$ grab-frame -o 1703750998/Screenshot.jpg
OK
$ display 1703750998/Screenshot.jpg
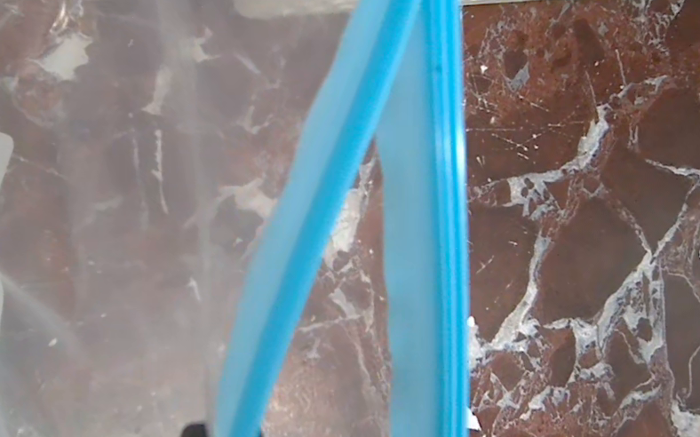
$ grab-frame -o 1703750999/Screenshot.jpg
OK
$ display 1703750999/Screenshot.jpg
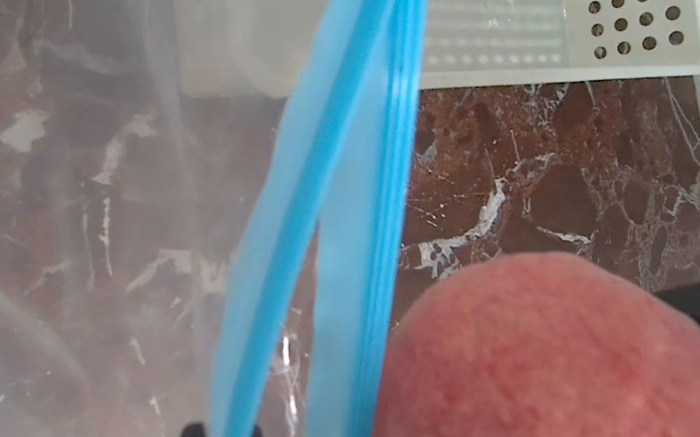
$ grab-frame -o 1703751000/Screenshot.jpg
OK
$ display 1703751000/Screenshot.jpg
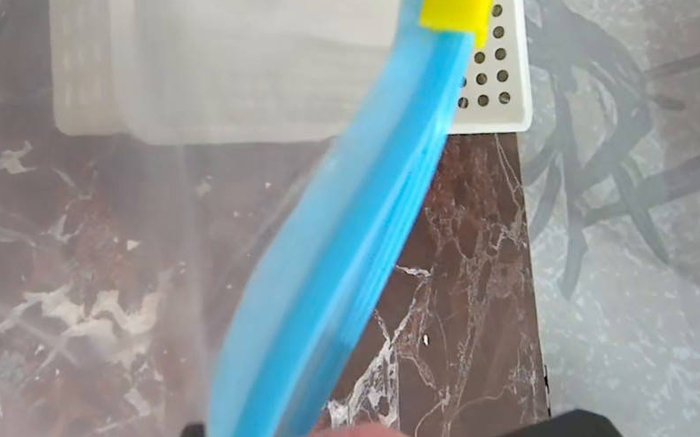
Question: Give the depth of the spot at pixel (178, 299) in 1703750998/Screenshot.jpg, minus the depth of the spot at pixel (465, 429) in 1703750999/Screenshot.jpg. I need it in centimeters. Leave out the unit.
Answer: 13.7

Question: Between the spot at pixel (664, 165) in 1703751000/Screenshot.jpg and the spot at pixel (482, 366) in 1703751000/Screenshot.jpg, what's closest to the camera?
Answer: spot at pixel (482, 366) in 1703751000/Screenshot.jpg

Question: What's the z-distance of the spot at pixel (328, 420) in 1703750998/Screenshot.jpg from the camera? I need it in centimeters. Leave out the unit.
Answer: 28.3

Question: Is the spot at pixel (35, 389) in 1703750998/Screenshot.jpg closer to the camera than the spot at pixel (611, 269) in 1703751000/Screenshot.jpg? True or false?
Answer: true

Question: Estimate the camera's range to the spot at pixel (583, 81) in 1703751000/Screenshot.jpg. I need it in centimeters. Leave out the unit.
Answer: 68.1

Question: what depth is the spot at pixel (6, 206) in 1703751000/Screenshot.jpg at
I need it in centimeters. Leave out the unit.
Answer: 23.4

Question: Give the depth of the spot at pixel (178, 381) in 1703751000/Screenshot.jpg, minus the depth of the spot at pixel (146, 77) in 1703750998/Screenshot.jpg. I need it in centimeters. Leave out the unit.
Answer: 8.8

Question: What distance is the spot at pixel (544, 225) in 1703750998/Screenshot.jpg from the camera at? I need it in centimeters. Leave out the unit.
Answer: 35.1

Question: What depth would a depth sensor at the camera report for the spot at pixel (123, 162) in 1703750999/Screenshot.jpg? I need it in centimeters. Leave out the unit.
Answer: 25.2

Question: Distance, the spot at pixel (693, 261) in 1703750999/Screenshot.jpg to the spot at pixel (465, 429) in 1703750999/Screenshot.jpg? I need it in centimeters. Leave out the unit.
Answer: 53.1

